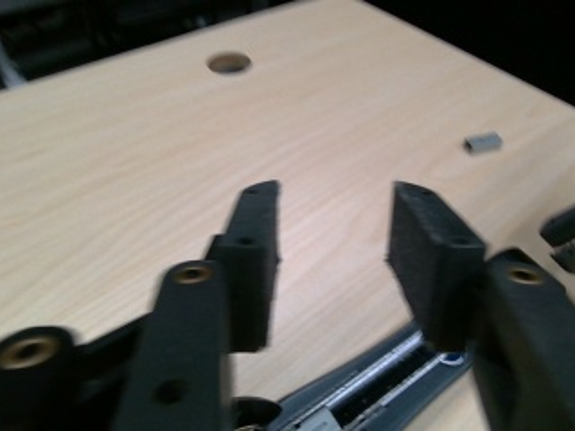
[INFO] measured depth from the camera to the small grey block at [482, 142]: 346 millimetres.
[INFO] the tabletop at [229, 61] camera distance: 443 millimetres.
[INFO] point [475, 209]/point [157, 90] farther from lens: Point [157, 90].
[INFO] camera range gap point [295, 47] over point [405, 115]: 83 millimetres.
